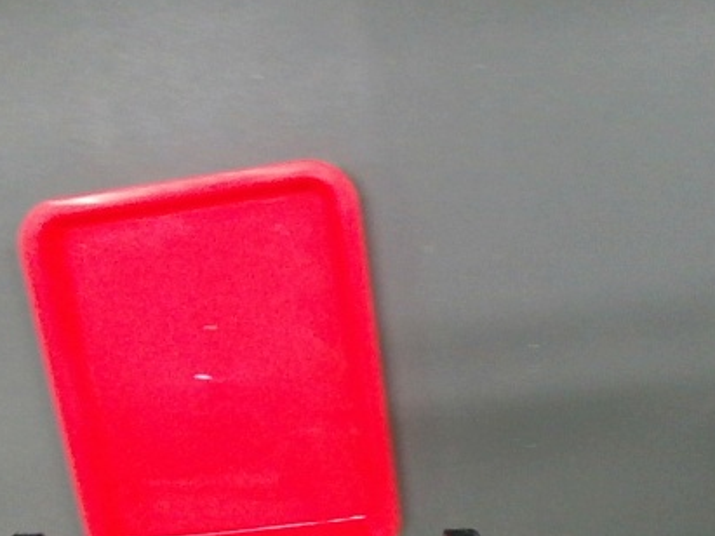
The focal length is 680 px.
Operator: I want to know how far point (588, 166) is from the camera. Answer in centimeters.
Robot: 54.4 centimeters.
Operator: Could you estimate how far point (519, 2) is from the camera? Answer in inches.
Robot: 20.8 inches.
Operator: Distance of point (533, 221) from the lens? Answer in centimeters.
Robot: 54.8 centimeters.
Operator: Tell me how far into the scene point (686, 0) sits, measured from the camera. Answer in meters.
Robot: 0.532 meters.
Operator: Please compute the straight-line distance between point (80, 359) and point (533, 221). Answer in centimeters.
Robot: 38.5 centimeters.
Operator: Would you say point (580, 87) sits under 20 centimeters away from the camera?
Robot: No.
